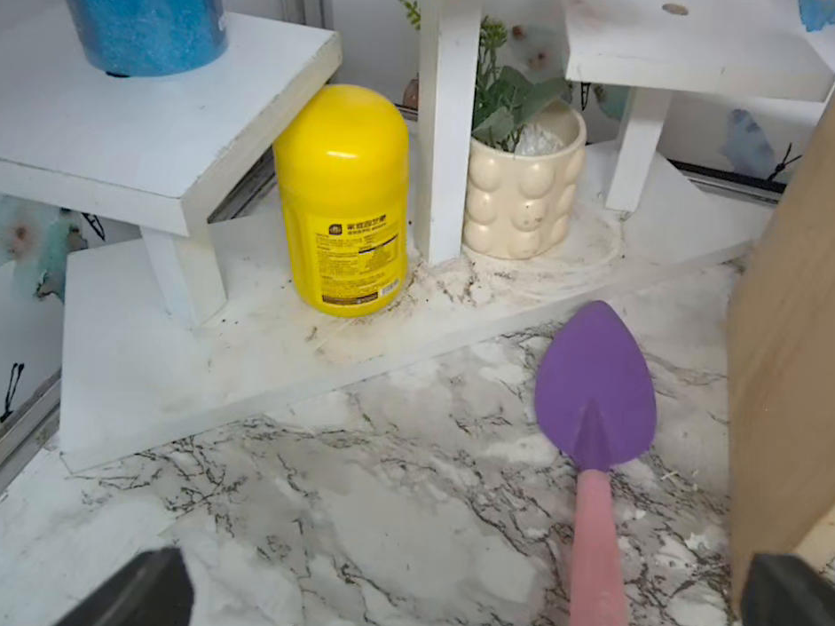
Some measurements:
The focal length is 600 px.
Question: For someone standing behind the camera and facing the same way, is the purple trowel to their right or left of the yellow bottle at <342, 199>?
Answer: Right.

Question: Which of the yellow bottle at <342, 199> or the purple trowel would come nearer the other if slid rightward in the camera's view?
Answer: The yellow bottle.

